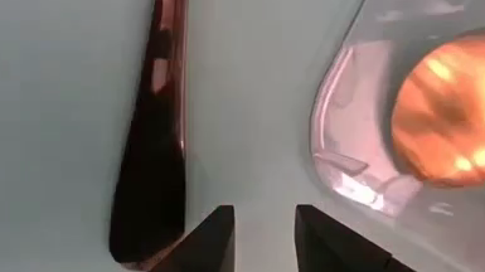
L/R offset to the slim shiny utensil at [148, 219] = left 3 cm
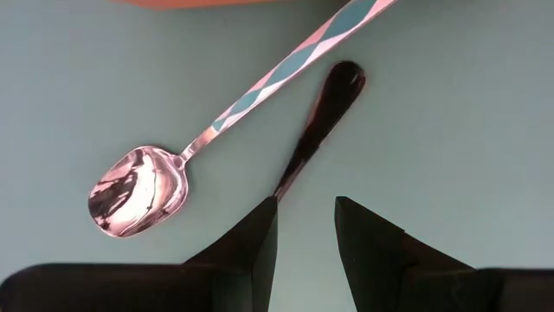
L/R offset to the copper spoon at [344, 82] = right 2 cm
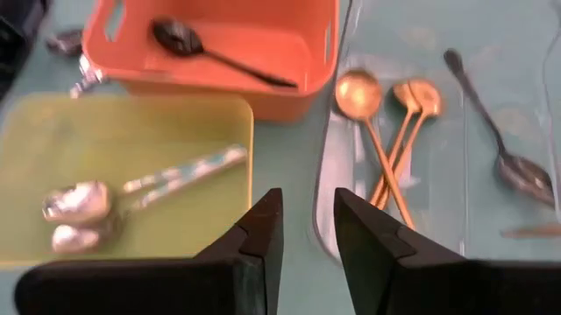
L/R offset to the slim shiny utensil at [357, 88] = right 7 cm
